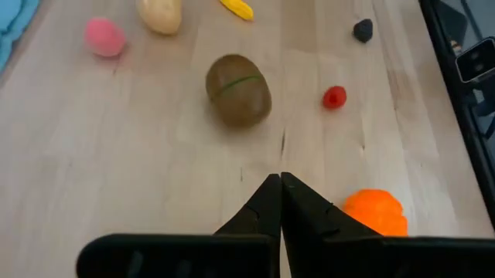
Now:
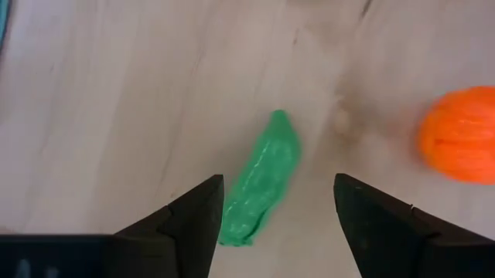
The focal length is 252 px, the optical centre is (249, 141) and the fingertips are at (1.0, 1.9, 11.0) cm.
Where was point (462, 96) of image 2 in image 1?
[357, 197]
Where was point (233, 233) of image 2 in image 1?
out of view
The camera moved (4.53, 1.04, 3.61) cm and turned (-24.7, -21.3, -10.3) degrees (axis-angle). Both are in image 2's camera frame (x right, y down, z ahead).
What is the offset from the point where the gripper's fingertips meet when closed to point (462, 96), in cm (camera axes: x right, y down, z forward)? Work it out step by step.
Match in image 1: (357, 197)
Lens distortion: small, but the parallax is too slight for a reliable depth
Depth ≈ 13.1 cm
Right of the camera = (x - centre x) * depth / focal length = (462 - 249) * 13.1 / 252 = 11.1 cm
Down from the camera = (y - centre y) * depth / focal length = (96 - 141) * 13.1 / 252 = -2.3 cm
Offset = (right, down, depth) - fingertips = (11.1, -2.3, 13.1) - (1.0, 1.9, 11.0) = (10.1, -4.2, 2.1) cm
Between the fingers? no
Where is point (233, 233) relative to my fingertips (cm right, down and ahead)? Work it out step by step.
Match in image 1: out of view, so can't triangulate
Depth ≈ 14.7 cm
Right of the camera = (x - centre x) * depth / focal length = (233 - 249) * 14.7 / 252 = -0.9 cm
Down from the camera = (y - centre y) * depth / focal length = (233 - 141) * 14.7 / 252 = 5.4 cm
Offset = (right, down, depth) - fingertips = (-0.9, 5.4, 14.7) - (1.0, 1.9, 11.0) = (-1.9, 3.5, 3.7) cm
Between the fingers? no
